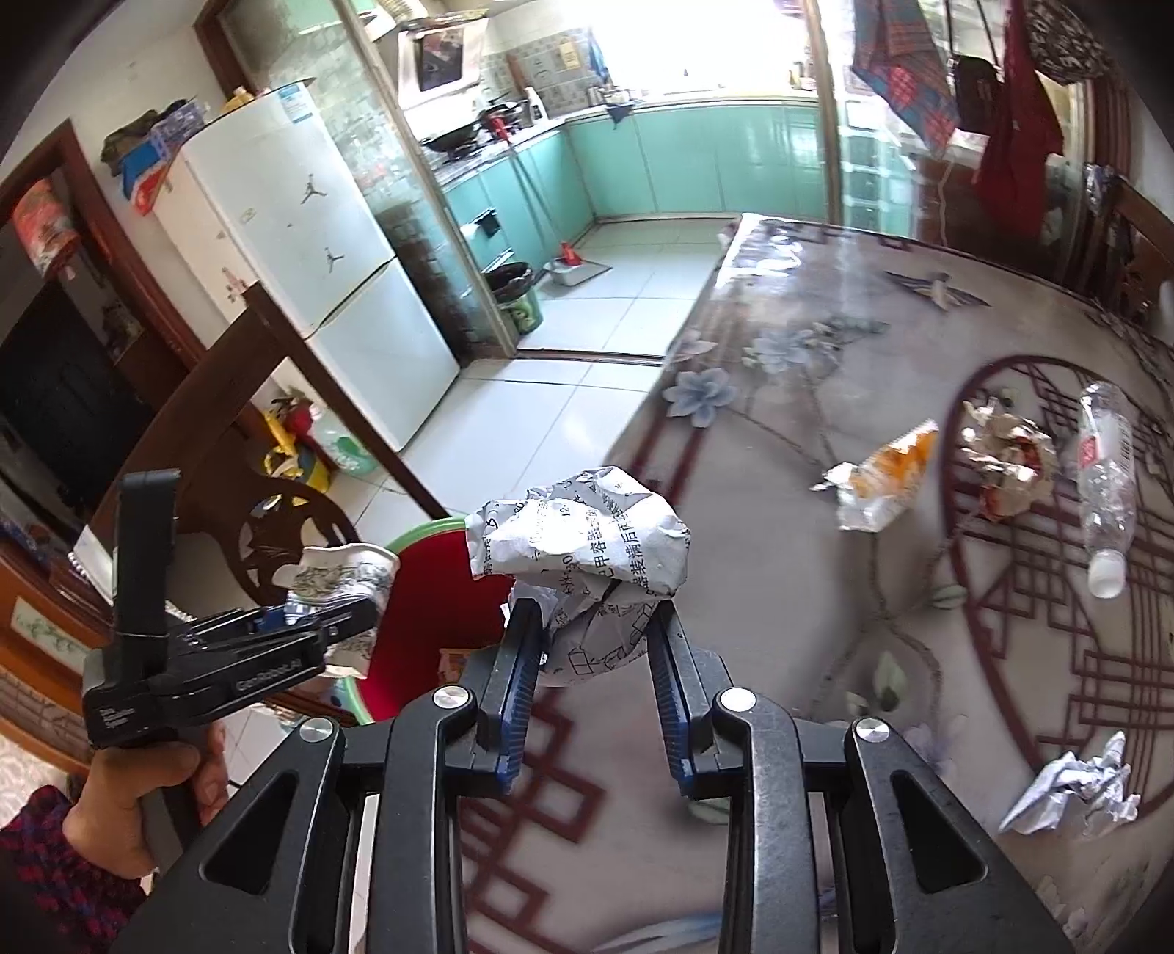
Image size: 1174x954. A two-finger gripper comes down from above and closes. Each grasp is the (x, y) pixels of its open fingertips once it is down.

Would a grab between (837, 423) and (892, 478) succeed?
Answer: No

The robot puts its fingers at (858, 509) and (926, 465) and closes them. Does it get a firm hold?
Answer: No

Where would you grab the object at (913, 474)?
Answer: [[859, 454], [930, 521]]

